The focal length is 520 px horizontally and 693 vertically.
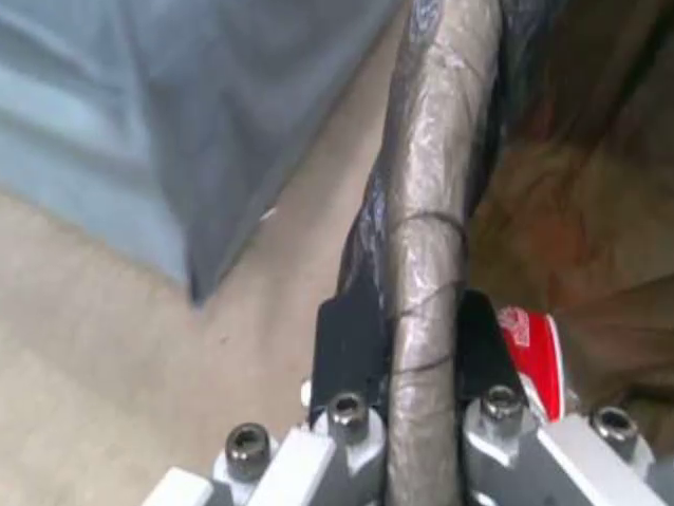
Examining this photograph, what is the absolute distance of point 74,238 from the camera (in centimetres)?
68.4

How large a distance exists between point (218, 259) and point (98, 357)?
0.667ft

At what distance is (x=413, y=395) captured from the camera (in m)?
0.101

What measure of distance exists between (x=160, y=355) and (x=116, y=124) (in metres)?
0.240

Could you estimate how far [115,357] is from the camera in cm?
58.7

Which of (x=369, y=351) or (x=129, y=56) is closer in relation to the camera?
(x=369, y=351)

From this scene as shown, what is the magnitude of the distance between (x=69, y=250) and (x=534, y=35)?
2.184 feet

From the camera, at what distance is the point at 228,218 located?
487 mm

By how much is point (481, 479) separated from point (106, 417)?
21.23 inches

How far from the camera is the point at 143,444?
1.793 feet

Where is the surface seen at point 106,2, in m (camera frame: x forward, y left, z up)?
(0.392, 0.172, 0.140)

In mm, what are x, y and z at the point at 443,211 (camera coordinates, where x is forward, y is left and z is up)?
(110, -23, 7)

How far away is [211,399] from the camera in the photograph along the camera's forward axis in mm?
580

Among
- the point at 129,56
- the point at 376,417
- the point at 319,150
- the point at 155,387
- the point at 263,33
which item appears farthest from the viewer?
the point at 319,150

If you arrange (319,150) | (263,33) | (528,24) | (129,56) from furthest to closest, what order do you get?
1. (319,150)
2. (263,33)
3. (129,56)
4. (528,24)

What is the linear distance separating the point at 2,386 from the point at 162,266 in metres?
0.193

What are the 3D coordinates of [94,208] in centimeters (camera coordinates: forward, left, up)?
(61.3, 28.3, 3.9)

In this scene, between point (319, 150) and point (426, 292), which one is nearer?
point (426, 292)

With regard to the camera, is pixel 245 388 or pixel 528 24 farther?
pixel 245 388

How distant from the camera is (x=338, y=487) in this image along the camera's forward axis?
92mm

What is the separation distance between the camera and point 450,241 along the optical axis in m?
0.109

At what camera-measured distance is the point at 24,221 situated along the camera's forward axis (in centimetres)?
70.2

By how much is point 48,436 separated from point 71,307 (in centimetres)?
12.9
